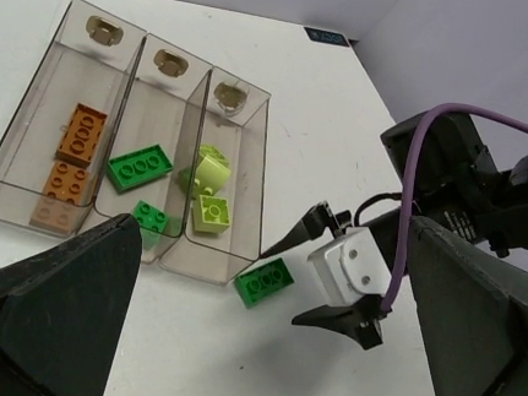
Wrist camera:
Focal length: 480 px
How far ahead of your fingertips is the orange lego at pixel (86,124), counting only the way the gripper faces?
25.2 cm
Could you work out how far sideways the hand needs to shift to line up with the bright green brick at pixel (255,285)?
left by 3.0 cm
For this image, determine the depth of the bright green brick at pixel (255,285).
49.8 cm
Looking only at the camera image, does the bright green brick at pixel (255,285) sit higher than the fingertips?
no
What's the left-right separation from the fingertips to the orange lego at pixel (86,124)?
left by 19.5 cm
